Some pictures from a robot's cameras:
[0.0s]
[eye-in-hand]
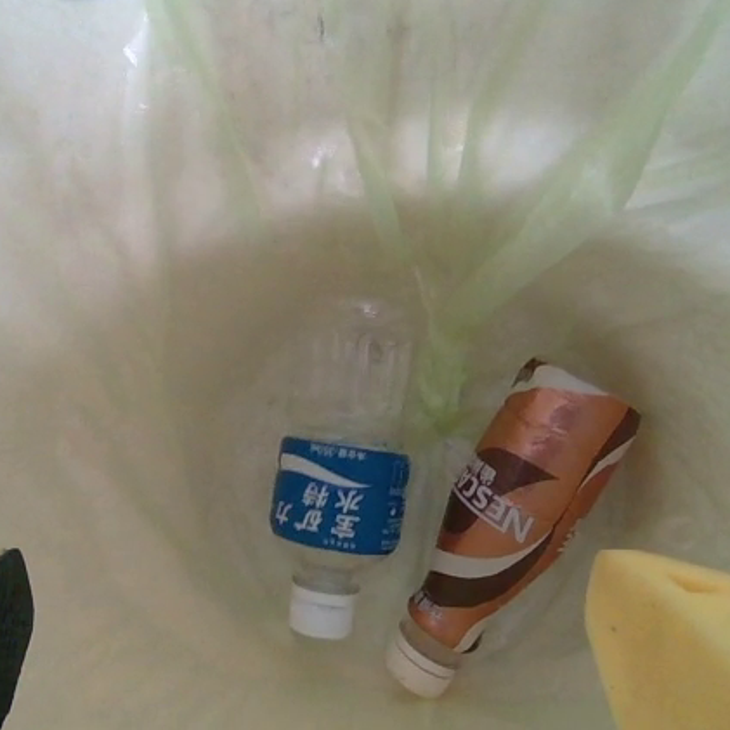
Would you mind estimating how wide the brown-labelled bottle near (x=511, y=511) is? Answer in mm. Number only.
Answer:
53
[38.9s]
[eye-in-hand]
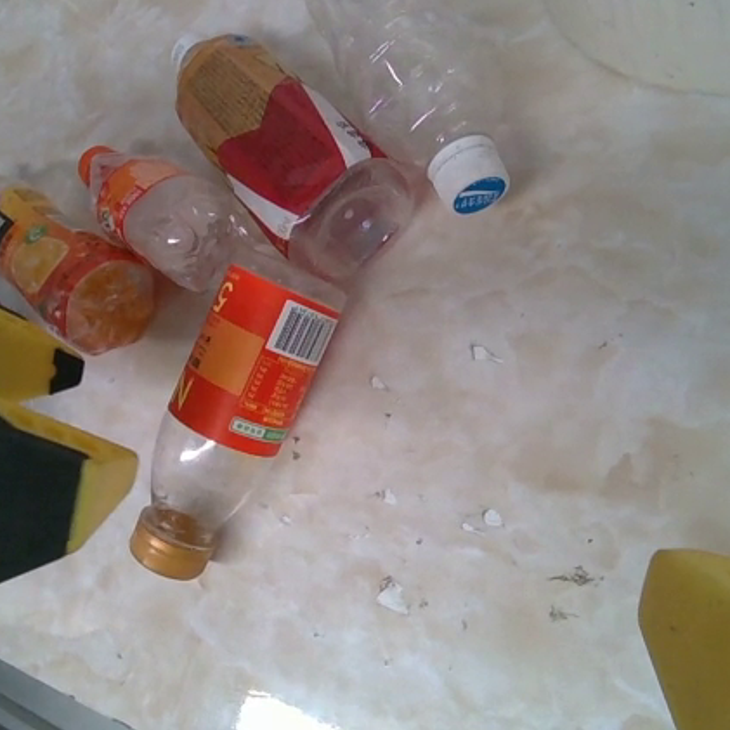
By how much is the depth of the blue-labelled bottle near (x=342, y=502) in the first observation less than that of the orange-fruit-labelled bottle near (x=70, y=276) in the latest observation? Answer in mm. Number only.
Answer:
69
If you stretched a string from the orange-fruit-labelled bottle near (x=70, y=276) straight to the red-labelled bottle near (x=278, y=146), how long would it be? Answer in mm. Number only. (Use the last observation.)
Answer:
141
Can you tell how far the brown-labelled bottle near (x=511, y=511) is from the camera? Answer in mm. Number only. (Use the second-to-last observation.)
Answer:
298
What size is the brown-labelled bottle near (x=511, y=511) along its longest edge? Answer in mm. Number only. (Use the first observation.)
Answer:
167
